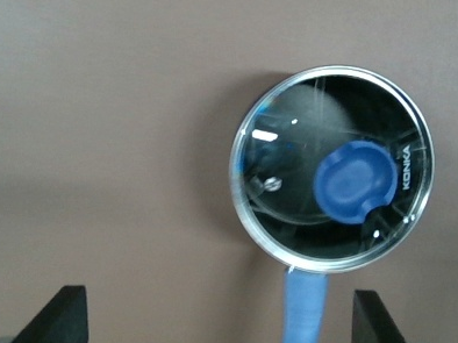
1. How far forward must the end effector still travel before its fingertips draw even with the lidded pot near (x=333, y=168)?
0.173 m.
